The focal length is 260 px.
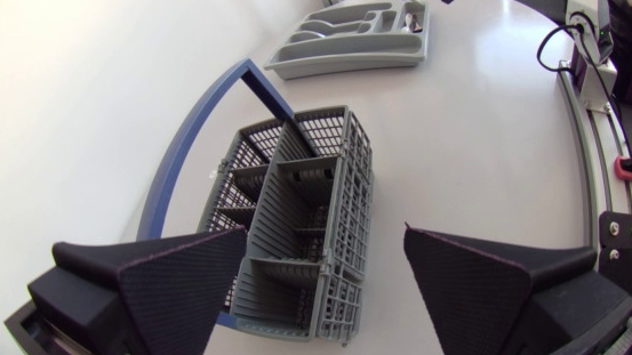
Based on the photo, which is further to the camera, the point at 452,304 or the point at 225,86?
the point at 225,86

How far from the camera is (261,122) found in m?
0.302

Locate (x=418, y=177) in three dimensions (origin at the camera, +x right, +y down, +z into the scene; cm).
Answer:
(12.9, 0.1, 30.8)

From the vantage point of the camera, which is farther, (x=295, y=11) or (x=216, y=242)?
(x=295, y=11)

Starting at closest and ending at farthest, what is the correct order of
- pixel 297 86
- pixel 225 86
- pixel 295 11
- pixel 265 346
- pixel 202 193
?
pixel 225 86, pixel 265 346, pixel 202 193, pixel 297 86, pixel 295 11

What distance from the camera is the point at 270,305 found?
0.744 feet

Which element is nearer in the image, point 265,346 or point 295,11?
point 265,346

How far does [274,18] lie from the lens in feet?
2.967

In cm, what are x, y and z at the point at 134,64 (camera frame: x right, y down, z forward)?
(-49.4, -29.7, 52.4)

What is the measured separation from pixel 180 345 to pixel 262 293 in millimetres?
175

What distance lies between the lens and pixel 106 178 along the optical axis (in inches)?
20.30

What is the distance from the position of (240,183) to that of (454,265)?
26.4 cm

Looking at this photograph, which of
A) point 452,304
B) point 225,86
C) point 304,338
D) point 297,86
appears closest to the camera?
point 452,304

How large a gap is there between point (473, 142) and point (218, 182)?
325 millimetres

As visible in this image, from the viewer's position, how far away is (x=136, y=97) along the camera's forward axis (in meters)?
0.554

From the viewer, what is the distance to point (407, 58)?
15.80 inches

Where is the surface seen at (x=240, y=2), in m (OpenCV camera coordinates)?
(-0.279, -0.628, 0.755)

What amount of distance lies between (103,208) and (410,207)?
71.0cm

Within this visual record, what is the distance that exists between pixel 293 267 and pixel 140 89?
657 millimetres

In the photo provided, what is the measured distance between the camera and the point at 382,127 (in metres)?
0.379

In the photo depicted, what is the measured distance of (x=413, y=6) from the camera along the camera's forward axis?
1.718ft

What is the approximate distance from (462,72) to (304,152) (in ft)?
1.022

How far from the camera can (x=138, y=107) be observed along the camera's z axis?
566mm
